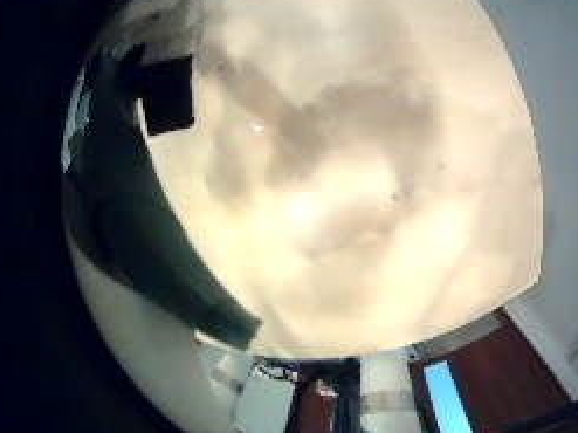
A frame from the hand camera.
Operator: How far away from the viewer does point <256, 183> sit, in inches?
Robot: 9 in
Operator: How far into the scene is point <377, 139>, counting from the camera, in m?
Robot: 0.15 m
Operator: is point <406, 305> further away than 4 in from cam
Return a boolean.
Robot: true
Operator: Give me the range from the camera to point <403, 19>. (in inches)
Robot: 3 in
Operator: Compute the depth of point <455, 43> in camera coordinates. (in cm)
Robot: 7 cm
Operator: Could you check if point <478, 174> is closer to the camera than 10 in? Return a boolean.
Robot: true
